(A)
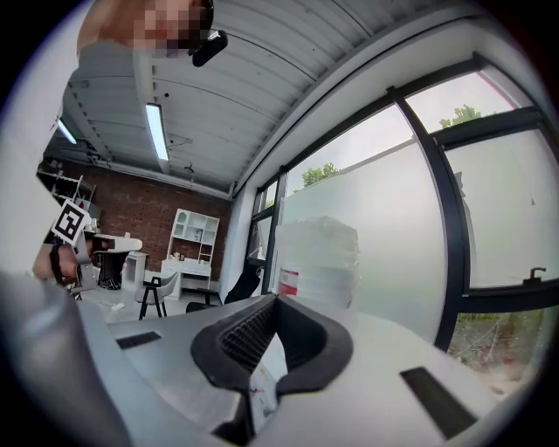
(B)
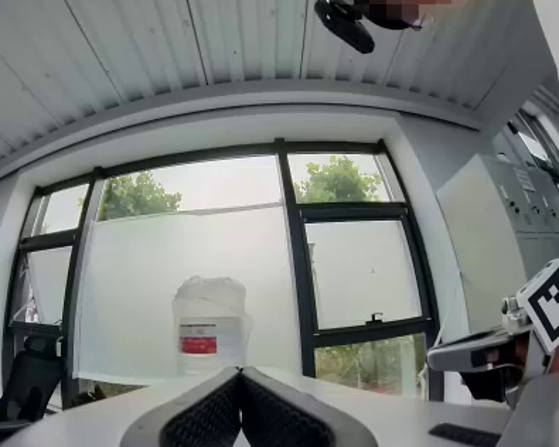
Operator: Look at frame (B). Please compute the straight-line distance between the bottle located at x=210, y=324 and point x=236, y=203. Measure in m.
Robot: 1.09
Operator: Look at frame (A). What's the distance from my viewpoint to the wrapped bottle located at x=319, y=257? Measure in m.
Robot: 0.32
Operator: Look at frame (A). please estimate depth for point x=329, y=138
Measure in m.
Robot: 1.25
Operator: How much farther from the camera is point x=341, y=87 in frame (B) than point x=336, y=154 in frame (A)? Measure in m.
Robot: 0.49
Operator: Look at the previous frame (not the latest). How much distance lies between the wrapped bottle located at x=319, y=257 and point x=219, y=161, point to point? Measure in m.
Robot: 2.83
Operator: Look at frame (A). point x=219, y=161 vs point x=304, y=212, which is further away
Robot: point x=219, y=161
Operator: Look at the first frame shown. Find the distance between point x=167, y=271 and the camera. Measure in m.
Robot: 2.02
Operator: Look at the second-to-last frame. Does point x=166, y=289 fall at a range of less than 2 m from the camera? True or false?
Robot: True
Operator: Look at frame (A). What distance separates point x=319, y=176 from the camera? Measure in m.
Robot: 1.32
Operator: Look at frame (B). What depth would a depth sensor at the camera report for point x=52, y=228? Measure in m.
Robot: 1.38
